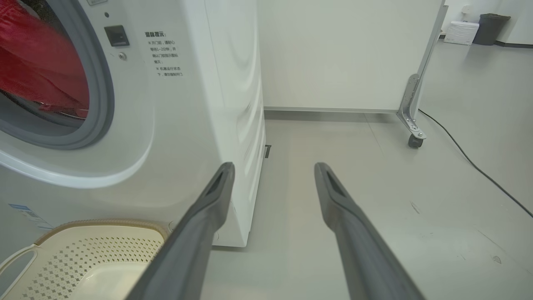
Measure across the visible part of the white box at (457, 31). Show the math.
Physical size ≈ 26.0 cm
Edges: (447, 30), (475, 34)
Size in the image = √((475 - 447)² + (34 - 30)²) = 28 px
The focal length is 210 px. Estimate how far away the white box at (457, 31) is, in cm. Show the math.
Distance = focal length · physical size / size in the image = 210 · 26.0 / 28 = 195.0 cm
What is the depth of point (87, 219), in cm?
42.9
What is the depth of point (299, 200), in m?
0.58
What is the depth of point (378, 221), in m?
0.52
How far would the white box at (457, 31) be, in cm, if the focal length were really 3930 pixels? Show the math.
Distance = focal length · physical size / size in the image = 3930 · 26.0 / 28 = 3649.3 cm
